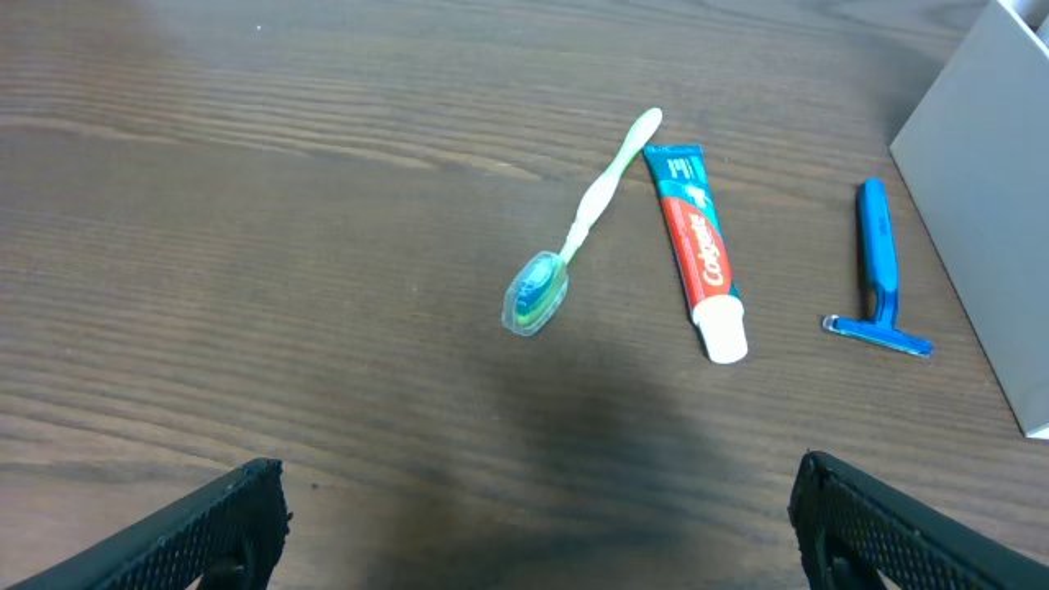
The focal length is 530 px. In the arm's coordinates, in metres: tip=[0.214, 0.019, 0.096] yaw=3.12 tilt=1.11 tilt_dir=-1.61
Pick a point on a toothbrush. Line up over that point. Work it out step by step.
Toothbrush: pixel (536, 292)
Going straight down, the gripper lands at: (512, 587)
Error right in the picture: about 0.007 m
Error up in the picture: about 0.112 m
Picture right, in the arm's axes = (cos(yaw), sin(yaw)) = (cos(3.12), sin(3.12)) = (-1.000, 0.022)
Picture up, in the arm's axes = (-sin(yaw), cos(yaw)) = (-0.022, -1.000)
Move = error right * picture right + error up * picture up = 0.007 * (-1.000, 0.022) + 0.112 * (-0.022, -1.000) = (-0.009, -0.112) m
New position = tip + move = (0.214, 0.019) + (-0.009, -0.112) = (0.205, -0.093) m
Length of the move = sqrt((-0.009)^2 + (-0.112)^2) = 0.112 m
Already lined up (within 0.02 m)? 0.112 >= 0.02, so no
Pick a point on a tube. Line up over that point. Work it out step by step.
Tube: pixel (676, 161)
Going straight down, the gripper lands at: (512, 587)
Error right in the picture: about 0.085 m
Error up in the picture: about 0.212 m
Picture right, in the arm's axes = (cos(yaw), sin(yaw)) = (cos(3.12), sin(3.12)) = (-1.000, 0.022)
Picture up, in the arm's axes = (-sin(yaw), cos(yaw)) = (-0.022, -1.000)
Move = error right * picture right + error up * picture up = 0.085 * (-1.000, 0.022) + 0.212 * (-0.022, -1.000) = (-0.090, -0.210) m
New position = tip + move = (0.214, 0.019) + (-0.090, -0.210) = (0.124, -0.191) m
Length of the move = sqrt((-0.090)^2 + (-0.210)^2) = 0.228 m
Already lined up (within 0.02 m)? 0.228 >= 0.02, so no
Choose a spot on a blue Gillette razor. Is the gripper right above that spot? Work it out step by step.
Blue Gillette razor: pixel (876, 330)
Going straight down, the gripper lands at: (512, 587)
Error right in the picture: about 0.158 m
Error up in the picture: about 0.100 m
Picture right, in the arm's axes = (cos(yaw), sin(yaw)) = (cos(3.12), sin(3.12)) = (-1.000, 0.022)
Picture up, in the arm's axes = (-sin(yaw), cos(yaw)) = (-0.022, -1.000)
Move = error right * picture right + error up * picture up = 0.158 * (-1.000, 0.022) + 0.100 * (-0.022, -1.000) = (-0.160, -0.097) m
New position = tip + move = (0.214, 0.019) + (-0.160, -0.097) = (0.054, -0.078) m
Length of the move = sqrt((-0.160)^2 + (-0.097)^2) = 0.187 m
Lined up (within 0.02 m)? 0.187 >= 0.02, so no
